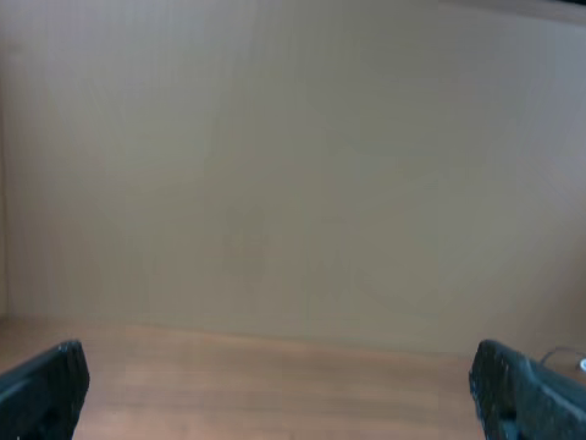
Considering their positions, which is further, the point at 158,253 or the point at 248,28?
the point at 158,253

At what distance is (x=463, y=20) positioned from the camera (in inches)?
28.97

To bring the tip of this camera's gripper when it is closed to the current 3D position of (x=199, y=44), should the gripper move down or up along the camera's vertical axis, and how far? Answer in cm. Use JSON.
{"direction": "up", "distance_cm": 35.9}

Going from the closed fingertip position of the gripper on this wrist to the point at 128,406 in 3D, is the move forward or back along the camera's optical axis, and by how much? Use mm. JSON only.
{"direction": "forward", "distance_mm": 558}

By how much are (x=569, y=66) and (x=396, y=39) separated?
0.343 meters

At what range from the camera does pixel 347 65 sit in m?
0.749

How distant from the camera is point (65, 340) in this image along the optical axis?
0.806m

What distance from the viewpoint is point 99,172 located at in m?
0.791

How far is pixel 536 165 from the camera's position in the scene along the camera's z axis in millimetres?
823

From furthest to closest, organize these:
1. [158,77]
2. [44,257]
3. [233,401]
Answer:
[44,257] > [158,77] > [233,401]

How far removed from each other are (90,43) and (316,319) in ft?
2.375

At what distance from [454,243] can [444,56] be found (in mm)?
382

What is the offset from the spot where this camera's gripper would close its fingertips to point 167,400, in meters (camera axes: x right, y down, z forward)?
(-0.214, 0.279, 0.582)

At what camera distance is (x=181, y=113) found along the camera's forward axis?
764 millimetres

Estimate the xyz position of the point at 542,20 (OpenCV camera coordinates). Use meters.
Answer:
(0.464, -0.372, 0.743)

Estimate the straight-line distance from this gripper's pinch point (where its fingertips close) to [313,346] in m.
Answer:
0.849

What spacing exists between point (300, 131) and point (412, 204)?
0.913 feet

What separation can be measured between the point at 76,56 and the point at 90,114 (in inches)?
4.17

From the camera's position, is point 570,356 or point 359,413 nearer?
point 359,413

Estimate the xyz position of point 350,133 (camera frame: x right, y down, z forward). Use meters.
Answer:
(0.114, -0.170, 0.787)

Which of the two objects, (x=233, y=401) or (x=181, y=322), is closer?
(x=233, y=401)

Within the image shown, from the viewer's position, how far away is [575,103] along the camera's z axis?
789 mm

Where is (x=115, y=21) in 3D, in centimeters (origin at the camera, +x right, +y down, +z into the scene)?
(-32.7, -36.4, 71.4)

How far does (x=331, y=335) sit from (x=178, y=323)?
34.8 centimetres

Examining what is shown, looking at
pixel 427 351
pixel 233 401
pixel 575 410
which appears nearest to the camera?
pixel 575 410

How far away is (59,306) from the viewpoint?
862 millimetres

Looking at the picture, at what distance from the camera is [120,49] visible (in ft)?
2.388
